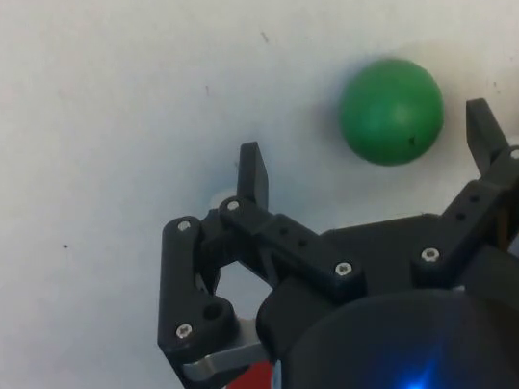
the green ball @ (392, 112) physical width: 42 mm.
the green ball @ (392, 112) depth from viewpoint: 227 mm.
